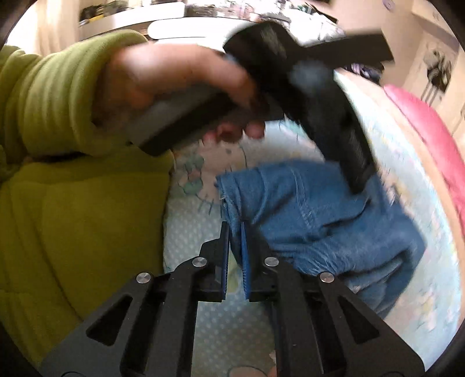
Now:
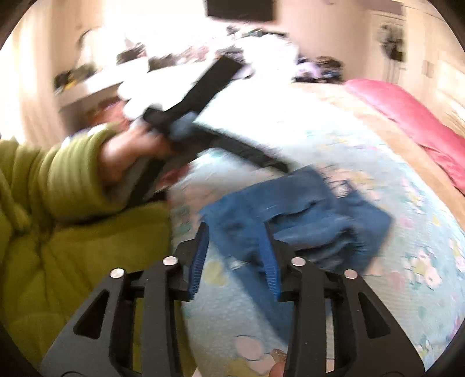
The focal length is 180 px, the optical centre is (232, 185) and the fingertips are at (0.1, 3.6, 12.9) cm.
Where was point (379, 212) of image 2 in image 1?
[417, 234]
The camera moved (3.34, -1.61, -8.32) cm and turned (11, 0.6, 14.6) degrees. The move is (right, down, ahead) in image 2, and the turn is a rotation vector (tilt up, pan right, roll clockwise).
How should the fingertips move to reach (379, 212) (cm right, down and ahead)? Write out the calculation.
Match in image 1: (417, 234)
Lens distortion: too large to triangulate
Estimated depth: about 21.3 cm
Right of the camera: about 23.7 cm
Down from the camera: about 4.3 cm
From the fingertips = (right, down, depth) - fingertips = (23.7, 4.3, 21.3) - (0.1, 3.6, 12.9) = (23.6, 0.7, 8.4) cm
Between the fingers? no
